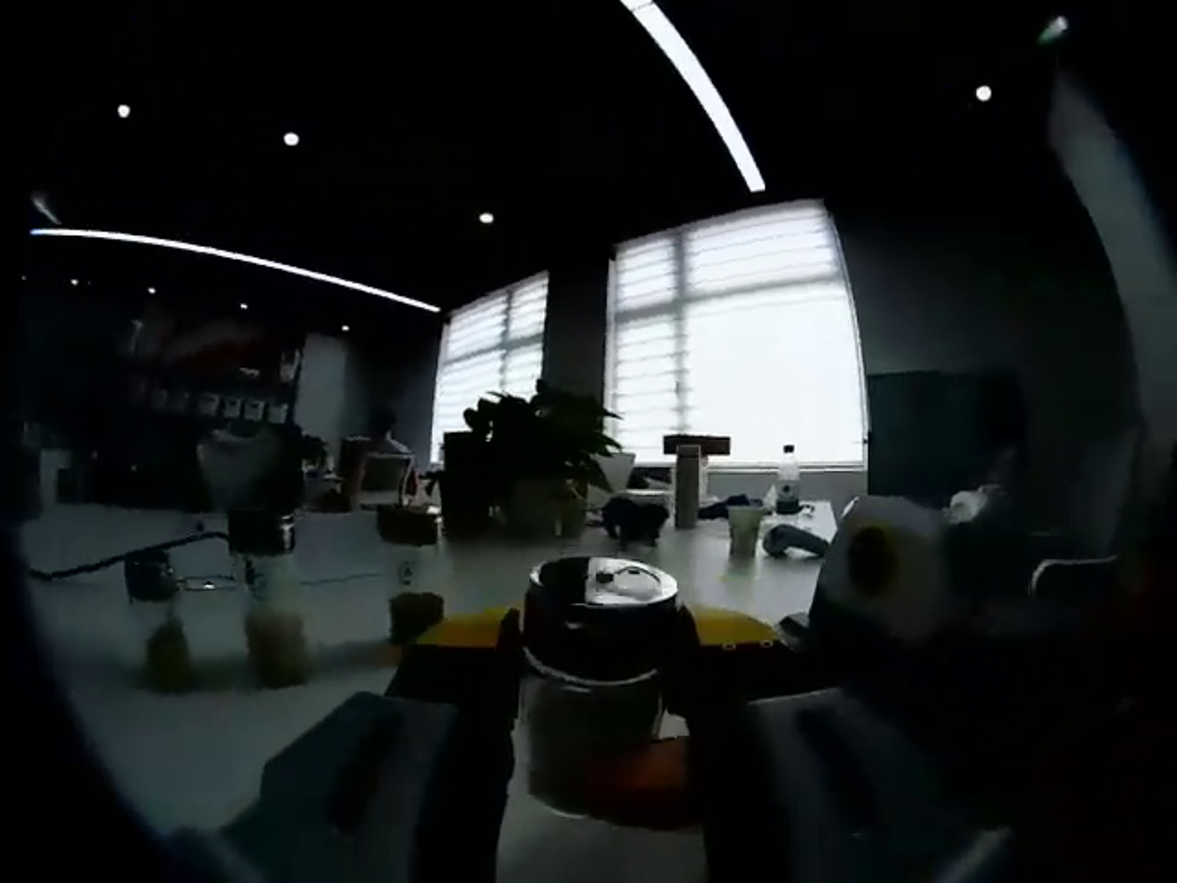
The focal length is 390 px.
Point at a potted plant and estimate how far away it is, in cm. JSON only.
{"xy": [545, 440], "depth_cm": 85.8}
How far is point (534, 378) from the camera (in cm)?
322.3
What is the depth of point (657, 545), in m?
0.768
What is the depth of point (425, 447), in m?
4.072
